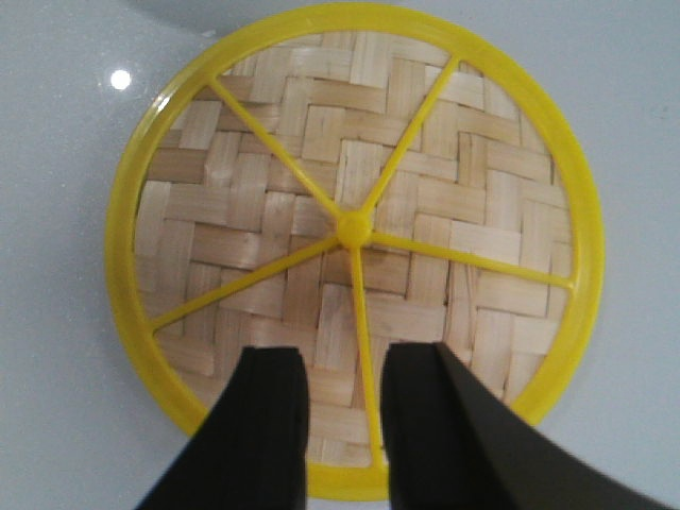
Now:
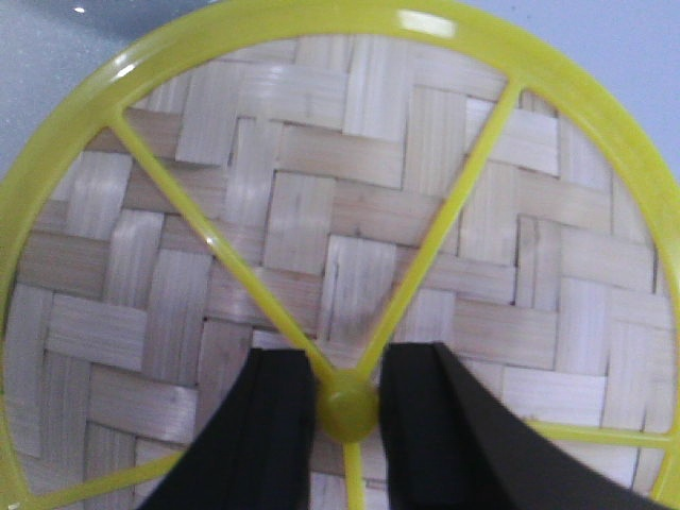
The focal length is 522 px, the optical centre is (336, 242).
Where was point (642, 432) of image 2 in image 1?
[550, 275]
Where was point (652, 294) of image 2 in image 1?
[551, 185]
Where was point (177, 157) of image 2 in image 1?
[250, 100]
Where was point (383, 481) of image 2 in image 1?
[376, 288]
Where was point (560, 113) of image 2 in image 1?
[484, 74]
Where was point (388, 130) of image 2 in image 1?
[377, 82]
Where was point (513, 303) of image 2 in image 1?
[456, 182]
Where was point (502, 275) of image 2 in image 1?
[449, 165]
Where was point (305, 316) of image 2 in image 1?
[327, 186]
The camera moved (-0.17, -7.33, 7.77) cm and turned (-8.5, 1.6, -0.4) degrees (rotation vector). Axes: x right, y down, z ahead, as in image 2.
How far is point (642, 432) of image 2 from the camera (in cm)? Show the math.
Match in image 1: (550, 275)
Lens distortion: small
Corrected for the turn = (550, 275) rotated by (8.5, -1.6, 0.4) degrees = (533, 199)
Shift in y = 199 - 432 = -233 px
Pixels from centre = 199 - 242 = -43 px
Depth = (focal length × move down - pixels from centre × move ahead) / shift = (522 × (-7.33) - (-43) × 7.77) / (-233) = (-3826.26 - (-334.11)) / (-233) = -3492.15 / (-233) = 15.0 cm
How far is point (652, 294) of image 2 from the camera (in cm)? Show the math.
Match in image 1: (551, 185)
Lens distortion: small
Corrected for the turn = (551, 185) rotated by (8.5, -1.6, 0.4) degrees = (540, 107)
Shift in y = 107 - 294 = -187 px
Pixels from centre = 107 - 242 = -135 px
Depth = (focal length × move down - pixels from centre × move ahead) / shift = (522 × (-7.33) - (-135) × 7.77) / (-187) = (-3826.26 - (-1048.95)) / (-187) = -2777.31 / (-187) = 14.9 cm
